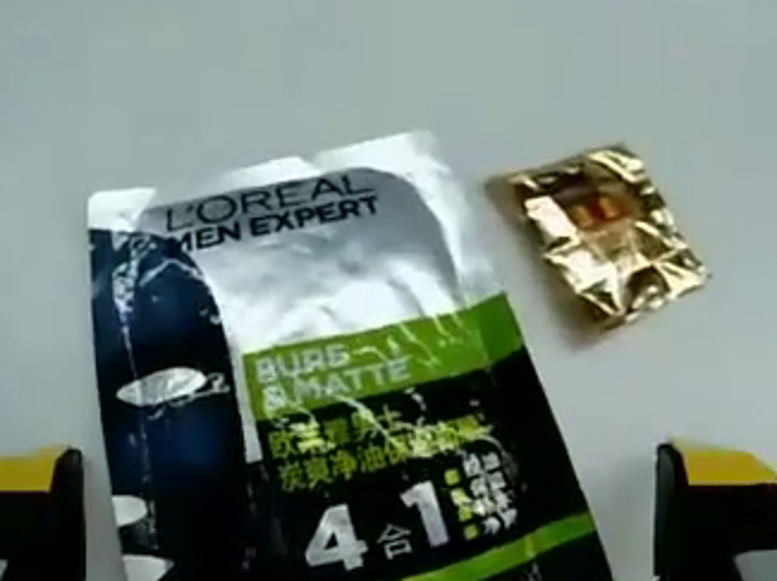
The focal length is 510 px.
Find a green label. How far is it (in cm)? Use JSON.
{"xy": [309, 376], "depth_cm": 12.4}
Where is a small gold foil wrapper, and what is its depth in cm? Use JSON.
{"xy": [596, 211], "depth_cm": 15.4}
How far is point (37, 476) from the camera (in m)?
0.079
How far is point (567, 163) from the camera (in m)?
0.165
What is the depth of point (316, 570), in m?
0.098
